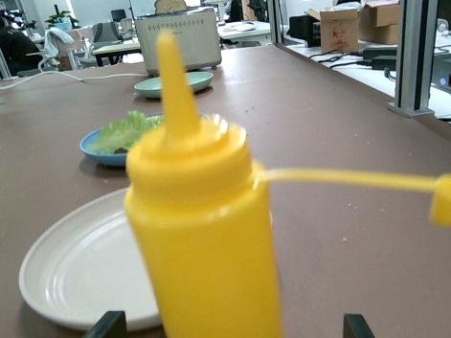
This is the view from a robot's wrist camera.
Say how the jaws should travel, in their own frame, to arrive at the lettuce.
18.7 centimetres to the left, then 8.8 centimetres up, then 36.7 centimetres forward.
Which lies nearer to the arm's fingertips, the yellow mustard bottle or the cream-white plate @ (82,271)?
The yellow mustard bottle.
